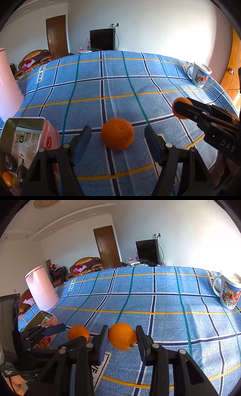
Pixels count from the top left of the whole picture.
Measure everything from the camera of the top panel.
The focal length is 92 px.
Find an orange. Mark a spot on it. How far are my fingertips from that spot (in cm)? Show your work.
Where the fingertips would meet: at (117, 127), depth ≈ 13.1 cm
Orange: at (117, 134), depth ≈ 11.2 cm
Forward = object depth - fingertip depth = 11.2 - 13.1 = -1.9 cm
Right of the fingertips ≈ 0.0 cm
Down from the fingertips ≈ 0.4 cm
Distance = √(forward² + right² + down²) = √((-1.9)² + 0.0² + 0.4²) = 1.9 cm
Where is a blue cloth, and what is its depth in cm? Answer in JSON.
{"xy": [120, 84], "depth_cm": 24.6}
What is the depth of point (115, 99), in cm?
20.4
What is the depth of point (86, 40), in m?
2.04
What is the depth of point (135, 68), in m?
0.29
